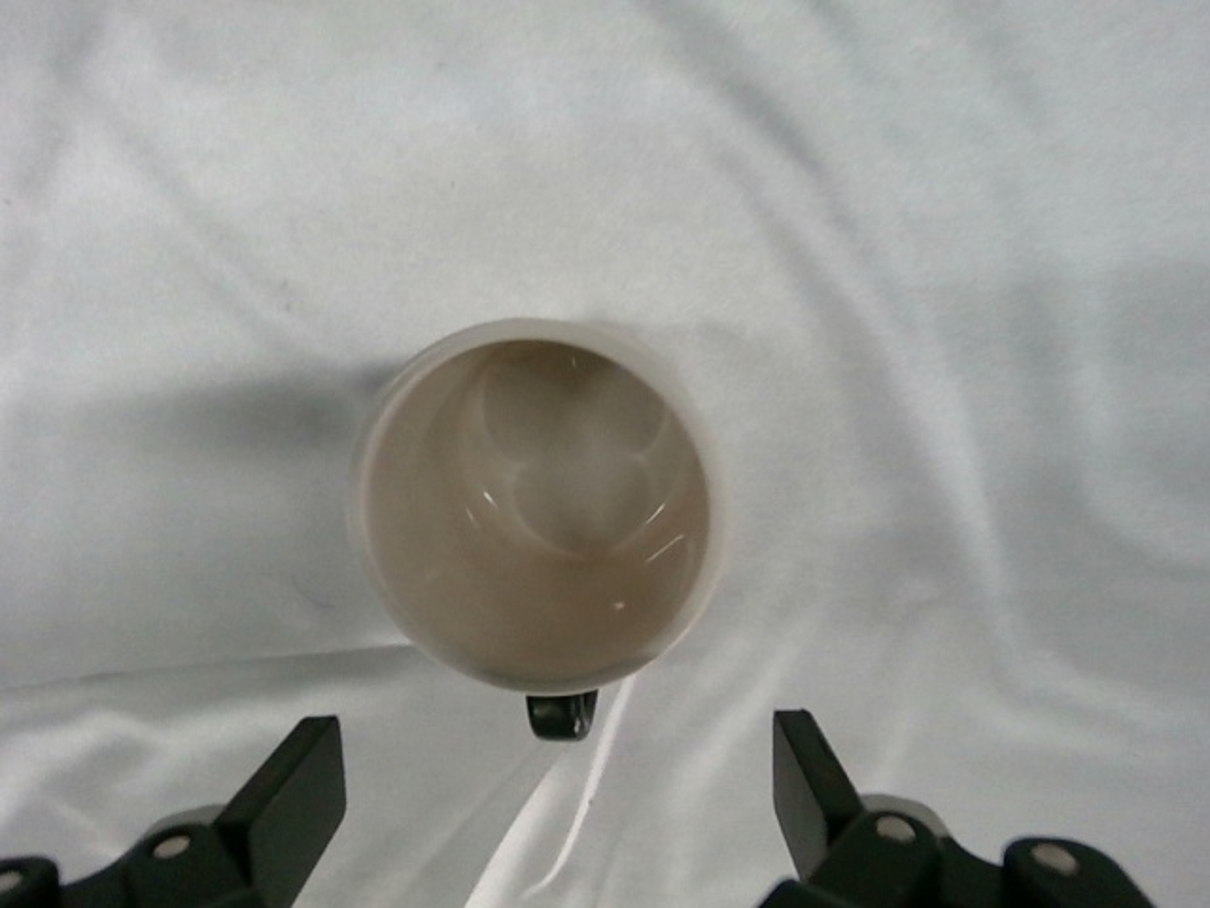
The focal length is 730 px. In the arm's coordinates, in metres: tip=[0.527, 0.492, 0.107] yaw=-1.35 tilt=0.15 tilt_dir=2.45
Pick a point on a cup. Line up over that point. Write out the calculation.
Cup: at (535, 515)
Where the gripper would land: (583, 653)
Offset right in the picture ≈ -0.024 m
Offset up in the picture ≈ 0.021 m
Picture right, in the arm's axes = (cos(yaw), sin(yaw)) = (cos(-1.35), sin(-1.35)) = (0.219, -0.976)
Picture up, in the arm's axes = (-sin(yaw), cos(yaw)) = (0.976, 0.219)
Move = offset right × picture right + offset up × picture up = -0.024 × (0.219, -0.976) + 0.021 × (0.976, 0.219) = (0.015, 0.028) m
Goal = tip + move = (0.527, 0.492) + (0.015, 0.028) = (0.542, 0.520) m
Length of the move = √(0.015² + 0.028²) = 0.032 m
Lined up already (within 0.02 m)? 0.032 ≥ 0.02, so no
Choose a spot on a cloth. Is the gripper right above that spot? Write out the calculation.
Cloth: at (904, 231)
Where the gripper would land: (583, 653)
Offset right in the picture ≈ 0.095 m
Offset up in the picture ≈ 0.113 m
Picture right, in the arm's axes = (cos(yaw), sin(yaw)) = (cos(-1.35), sin(-1.35)) = (0.219, -0.976)
Picture up, in the arm's axes = (-sin(yaw), cos(yaw)) = (0.976, 0.219)
Move = offset right × picture right + offset up × picture up = 0.095 × (0.219, -0.976) + 0.113 × (0.976, 0.219) = (0.131, -0.068) m
Goal = tip + move = (0.527, 0.492) + (0.131, -0.068) = (0.658, 0.424) m
Length of the move = √(0.131² + (-0.068)²) = 0.148 m
Lined up (within 0.02 m)? 0.148 ≥ 0.02, so no
